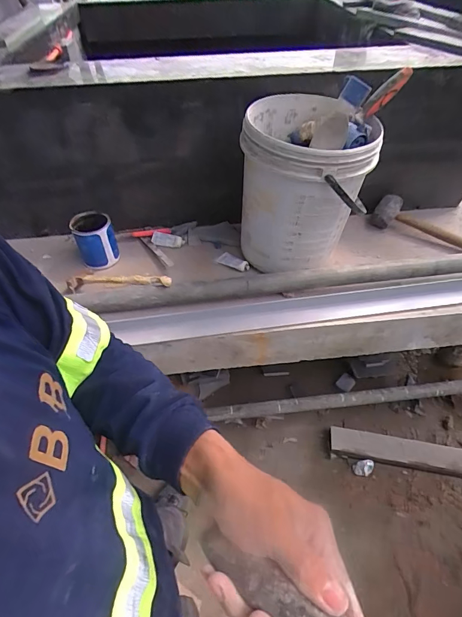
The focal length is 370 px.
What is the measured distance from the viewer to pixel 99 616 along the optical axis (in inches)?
9.48

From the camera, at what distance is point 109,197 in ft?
3.90

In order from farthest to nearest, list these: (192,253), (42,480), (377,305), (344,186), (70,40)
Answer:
1. (70,40)
2. (192,253)
3. (377,305)
4. (344,186)
5. (42,480)

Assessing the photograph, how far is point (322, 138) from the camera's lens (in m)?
0.90

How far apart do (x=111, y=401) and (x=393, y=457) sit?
4.457 feet

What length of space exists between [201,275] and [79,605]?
2.650 ft

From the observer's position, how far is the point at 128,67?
2.978 ft

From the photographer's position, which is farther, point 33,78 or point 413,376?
point 413,376

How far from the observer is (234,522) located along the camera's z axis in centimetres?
25.1

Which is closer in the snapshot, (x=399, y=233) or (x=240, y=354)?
(x=240, y=354)

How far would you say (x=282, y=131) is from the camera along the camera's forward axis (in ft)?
3.33

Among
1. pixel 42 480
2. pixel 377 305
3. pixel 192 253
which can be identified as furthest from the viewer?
pixel 192 253

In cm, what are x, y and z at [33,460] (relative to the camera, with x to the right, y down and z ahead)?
(-11.8, 9.1, 22.3)

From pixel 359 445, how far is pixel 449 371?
68.3 cm

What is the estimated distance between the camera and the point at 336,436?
146.7cm

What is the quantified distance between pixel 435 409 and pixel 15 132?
1.73 m

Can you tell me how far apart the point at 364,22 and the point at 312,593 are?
65.68 inches

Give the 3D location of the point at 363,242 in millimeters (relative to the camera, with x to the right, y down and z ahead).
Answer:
(408, -203, 1149)

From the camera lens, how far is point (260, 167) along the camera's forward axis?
806 mm

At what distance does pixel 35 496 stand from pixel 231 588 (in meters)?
0.13

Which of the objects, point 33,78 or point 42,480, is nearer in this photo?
point 42,480

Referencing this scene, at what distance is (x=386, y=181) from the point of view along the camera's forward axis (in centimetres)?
126.2

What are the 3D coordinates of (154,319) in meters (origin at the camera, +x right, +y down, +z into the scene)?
(-0.179, 0.026, 0.869)
